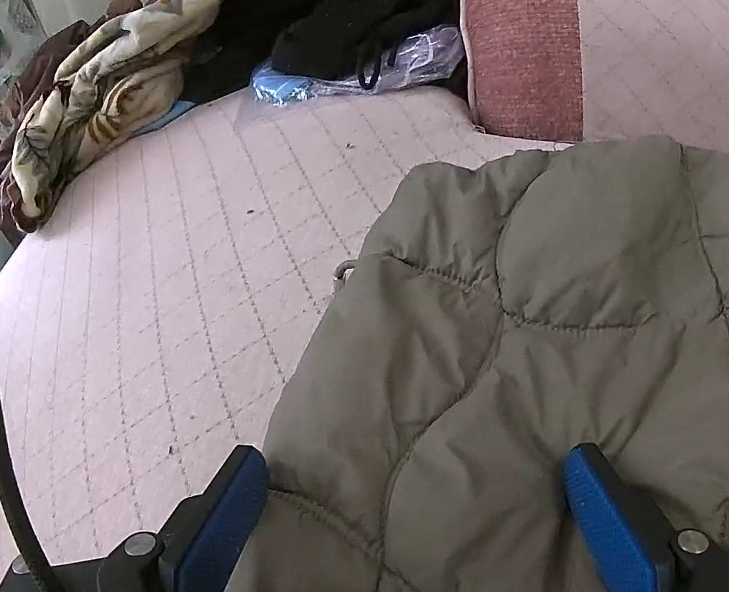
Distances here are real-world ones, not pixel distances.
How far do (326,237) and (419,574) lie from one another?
237 mm

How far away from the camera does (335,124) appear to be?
1.280 ft

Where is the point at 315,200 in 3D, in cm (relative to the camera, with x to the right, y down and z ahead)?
(-3.7, -7.1, 32.8)

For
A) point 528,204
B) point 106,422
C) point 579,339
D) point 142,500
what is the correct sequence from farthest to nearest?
1. point 106,422
2. point 142,500
3. point 528,204
4. point 579,339

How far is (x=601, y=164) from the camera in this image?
0.479ft

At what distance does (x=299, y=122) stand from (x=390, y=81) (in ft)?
0.332

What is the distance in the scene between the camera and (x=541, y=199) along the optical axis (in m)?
0.152

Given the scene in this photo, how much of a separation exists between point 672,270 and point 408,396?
100 mm

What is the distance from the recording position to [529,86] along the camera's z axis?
0.350 meters

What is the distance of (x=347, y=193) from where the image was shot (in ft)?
1.072

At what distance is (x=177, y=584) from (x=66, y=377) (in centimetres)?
28.3

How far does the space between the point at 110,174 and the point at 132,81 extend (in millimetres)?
116

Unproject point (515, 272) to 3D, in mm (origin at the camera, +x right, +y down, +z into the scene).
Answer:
(50, -8, 144)

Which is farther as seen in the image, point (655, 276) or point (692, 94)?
point (692, 94)

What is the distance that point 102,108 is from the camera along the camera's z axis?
1.483 feet

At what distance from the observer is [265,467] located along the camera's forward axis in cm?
11.4

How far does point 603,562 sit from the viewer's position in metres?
0.072

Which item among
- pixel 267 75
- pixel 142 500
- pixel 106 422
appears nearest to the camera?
pixel 142 500

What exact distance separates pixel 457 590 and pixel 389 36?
1.573ft

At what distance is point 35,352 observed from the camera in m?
0.304

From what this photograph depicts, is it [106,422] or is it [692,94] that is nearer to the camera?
[106,422]

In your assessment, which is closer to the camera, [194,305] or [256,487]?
[256,487]

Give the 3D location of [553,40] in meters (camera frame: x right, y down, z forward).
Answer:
(0.154, -0.226, 0.316)
